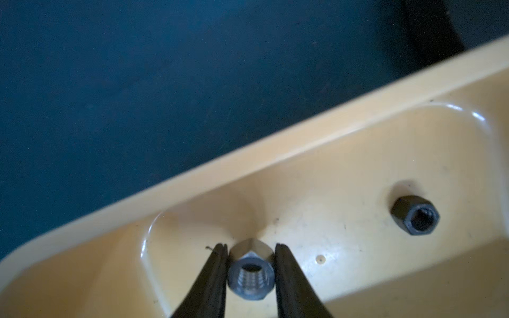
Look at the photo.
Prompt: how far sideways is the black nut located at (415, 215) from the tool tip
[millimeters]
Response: Right by 90 mm

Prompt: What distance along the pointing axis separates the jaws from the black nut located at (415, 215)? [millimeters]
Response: 11 mm

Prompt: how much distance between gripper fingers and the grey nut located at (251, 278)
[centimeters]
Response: 1.1 cm

